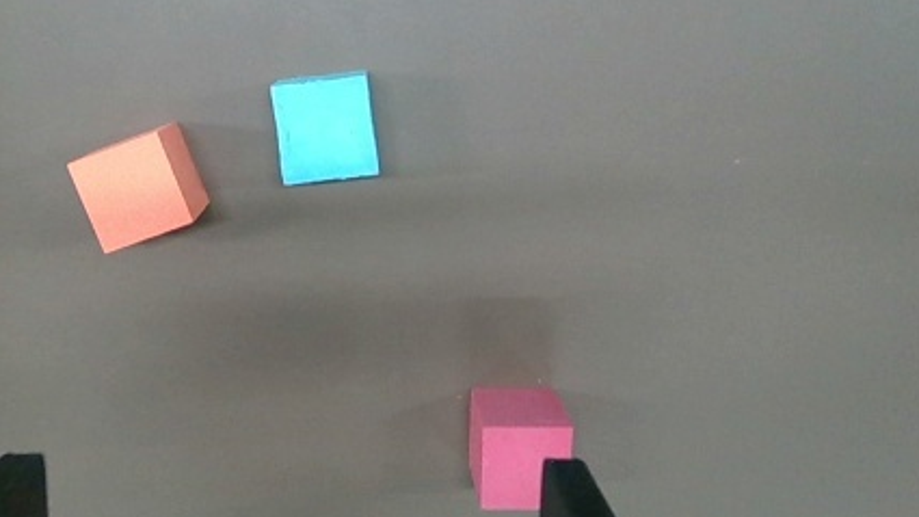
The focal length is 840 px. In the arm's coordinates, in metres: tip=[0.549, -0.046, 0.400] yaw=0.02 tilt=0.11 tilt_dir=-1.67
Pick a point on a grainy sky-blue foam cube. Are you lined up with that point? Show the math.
Grainy sky-blue foam cube: pixel (327, 139)
Going straight down, the gripper lands at: (340, 154)
Error right in the image ≈ -0.008 m
Error up in the image ≈ 0.009 m
Image right, in the arm's axes = (cos(yaw), sin(yaw)) = (cos(0.02), sin(0.02)) = (1.000, 0.020)
Image up, in the arm's axes = (-sin(yaw), cos(yaw)) = (-0.020, 1.000)
Move = error right × image right + error up × image up = -0.008 × (1.000, 0.020) + 0.009 × (-0.020, 1.000) = (-0.008, 0.009) m
Goal = tip + move = (0.549, -0.046) + (-0.008, 0.009) = (0.541, -0.037) m
Distance to move = √((-0.008)² + 0.009²) = 0.012 m
Lined up (within 0.02 m)? 0.012 < 0.02, so yes
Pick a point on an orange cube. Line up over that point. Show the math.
Orange cube: pixel (139, 184)
Going straight down, the gripper lands at: (340, 154)
Error right in the image ≈ -0.121 m
Error up in the image ≈ -0.015 m
Image right, in the arm's axes = (cos(yaw), sin(yaw)) = (cos(0.02), sin(0.02)) = (1.000, 0.020)
Image up, in the arm's axes = (-sin(yaw), cos(yaw)) = (-0.020, 1.000)
Move = error right × image right + error up × image up = -0.121 × (1.000, 0.020) + (-0.015) × (-0.020, 1.000) = (-0.121, -0.017) m
Goal = tip + move = (0.549, -0.046) + (-0.121, -0.017) = (0.428, -0.063) m
Distance to move = √((-0.121)² + (-0.017)²) = 0.122 m
Lined up before moving (within 0.02 m)? 0.122 ≥ 0.02, so no
